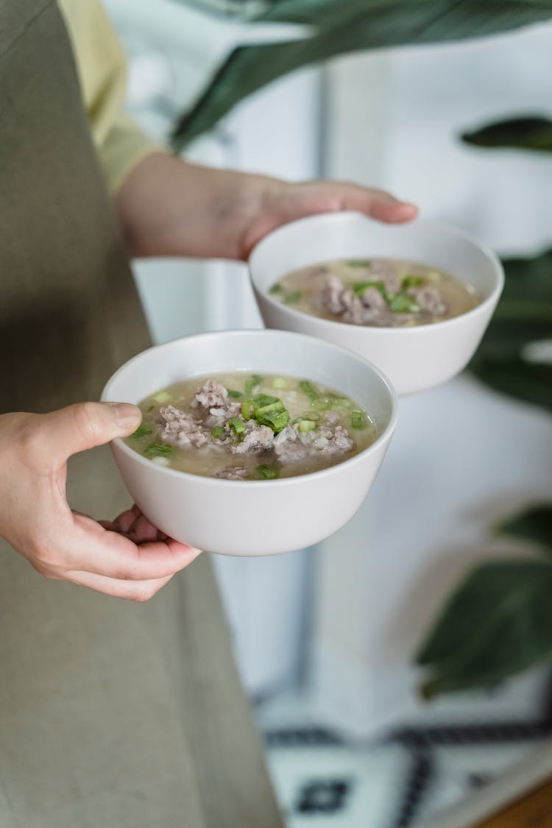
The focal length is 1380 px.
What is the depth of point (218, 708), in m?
1.062
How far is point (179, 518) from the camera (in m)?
0.678
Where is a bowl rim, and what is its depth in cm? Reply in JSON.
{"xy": [274, 482], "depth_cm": 65.0}
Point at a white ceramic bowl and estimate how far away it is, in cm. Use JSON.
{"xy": [253, 499], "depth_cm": 65.4}
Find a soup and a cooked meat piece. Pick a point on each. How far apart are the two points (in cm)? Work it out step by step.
Soup: pixel (250, 426), depth ≈ 72.8 cm
Cooked meat piece: pixel (180, 428), depth ≈ 74.1 cm
Offset across the image ≈ 3.8 cm
Depth offset = 74.1 - 72.8 = 1.3 cm
Straight-line distance = √(offset across the image² + depth offset²) = √(3.8² + 1.3²) = 4.0 cm
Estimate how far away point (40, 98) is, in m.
0.797
